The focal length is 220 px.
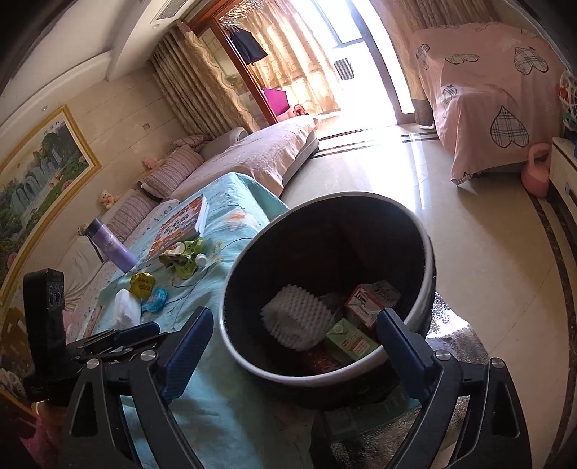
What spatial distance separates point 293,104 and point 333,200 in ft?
12.032

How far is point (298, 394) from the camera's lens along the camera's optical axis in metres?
0.131

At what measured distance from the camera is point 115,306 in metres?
0.290

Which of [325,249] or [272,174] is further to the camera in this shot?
[272,174]

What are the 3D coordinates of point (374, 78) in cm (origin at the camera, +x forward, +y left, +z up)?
(228.8, -114.3, 238.0)

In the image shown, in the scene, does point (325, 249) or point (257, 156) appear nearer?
point (325, 249)

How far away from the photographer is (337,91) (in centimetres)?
270.7

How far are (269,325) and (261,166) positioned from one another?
1213mm

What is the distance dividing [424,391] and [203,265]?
32.1cm

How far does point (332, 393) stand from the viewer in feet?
0.405

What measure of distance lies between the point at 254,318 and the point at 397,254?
0.171 m

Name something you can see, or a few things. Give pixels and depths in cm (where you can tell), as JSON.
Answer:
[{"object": "green carton", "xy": [348, 341], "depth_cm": 22.3}, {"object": "trash bin", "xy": [426, 288], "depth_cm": 12.1}, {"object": "white foam net", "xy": [294, 323]}, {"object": "purple bottle", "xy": [109, 245], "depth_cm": 47.1}]

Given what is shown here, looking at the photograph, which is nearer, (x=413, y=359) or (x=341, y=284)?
(x=413, y=359)

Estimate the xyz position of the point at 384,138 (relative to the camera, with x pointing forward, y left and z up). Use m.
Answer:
(1.573, -0.760, 0.908)

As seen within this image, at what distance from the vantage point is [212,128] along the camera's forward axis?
2357mm

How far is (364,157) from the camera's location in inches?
58.04

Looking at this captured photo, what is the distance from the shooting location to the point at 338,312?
0.850 ft

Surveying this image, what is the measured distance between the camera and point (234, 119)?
7.117ft
